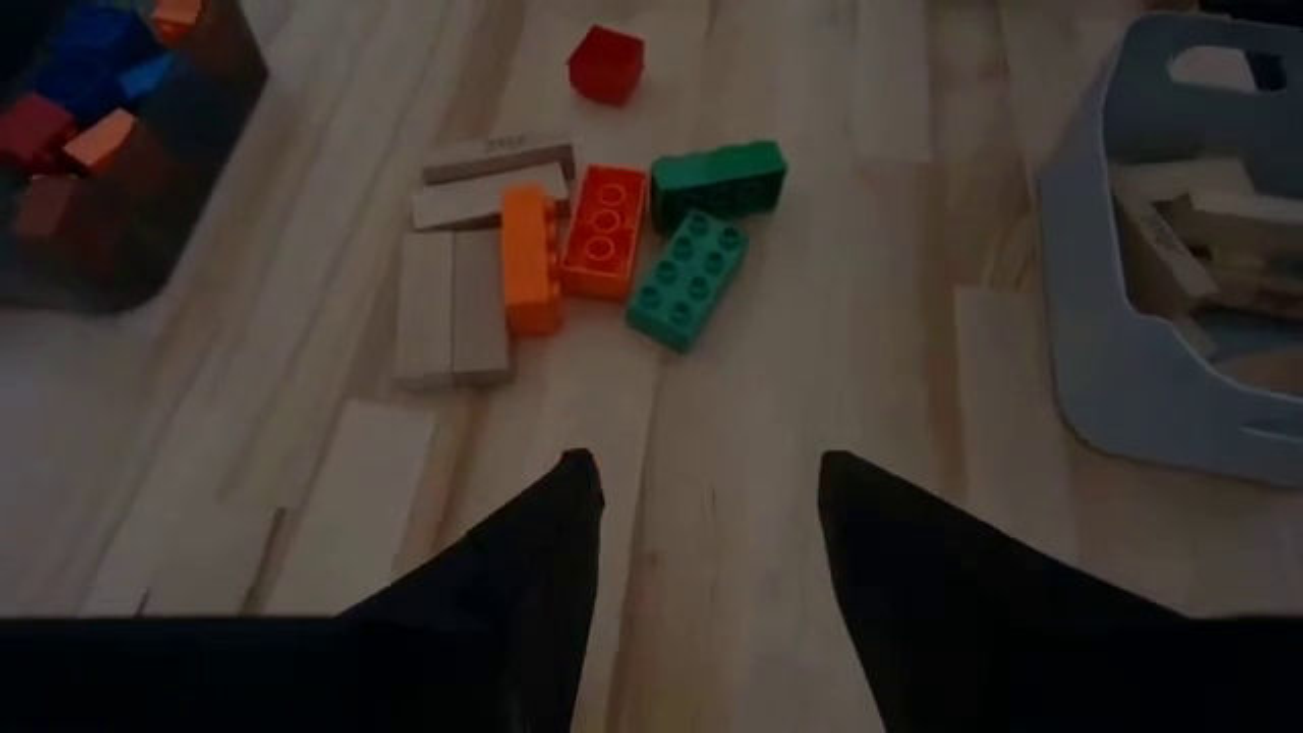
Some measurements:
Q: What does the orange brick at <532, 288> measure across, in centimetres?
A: 2.3 cm.
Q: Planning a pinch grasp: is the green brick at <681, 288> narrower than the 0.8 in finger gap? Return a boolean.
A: False
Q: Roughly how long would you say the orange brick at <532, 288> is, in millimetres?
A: 69 mm.
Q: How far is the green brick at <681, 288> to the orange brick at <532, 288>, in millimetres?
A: 67 mm.
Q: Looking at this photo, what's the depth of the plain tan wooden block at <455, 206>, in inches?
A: 12.6 in.
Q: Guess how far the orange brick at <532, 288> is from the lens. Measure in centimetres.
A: 28.4 cm.
